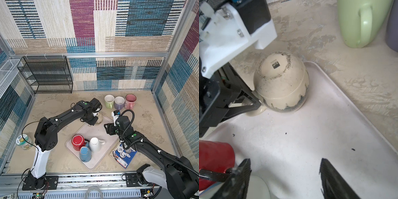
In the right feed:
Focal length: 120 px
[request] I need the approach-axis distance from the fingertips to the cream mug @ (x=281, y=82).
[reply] ~10.3 cm
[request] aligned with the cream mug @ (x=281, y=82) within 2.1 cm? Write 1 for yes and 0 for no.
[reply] 0
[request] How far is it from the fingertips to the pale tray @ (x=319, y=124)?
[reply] ~13.9 cm
